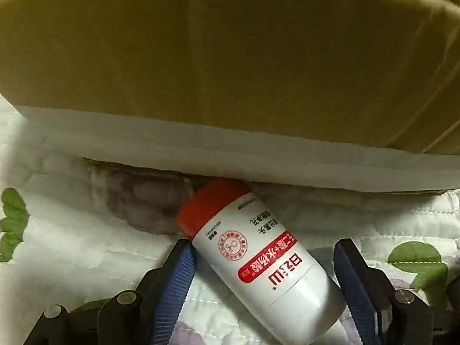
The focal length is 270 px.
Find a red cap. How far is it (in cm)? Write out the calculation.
Pixel: (220, 191)
Edge pixels: (179, 227), (237, 180)
Span in the image = √((237 - 179)² + (227 - 180)²) = 75 px
True span ≈ 3.2 cm
Depth = focal length · true span / span in the image = 270 · 3.2 / 75 = 11.5 cm
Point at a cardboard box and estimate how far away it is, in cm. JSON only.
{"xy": [376, 53], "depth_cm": 4.1}
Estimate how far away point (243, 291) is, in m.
0.095
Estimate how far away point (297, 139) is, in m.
0.072
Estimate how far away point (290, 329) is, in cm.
9.0
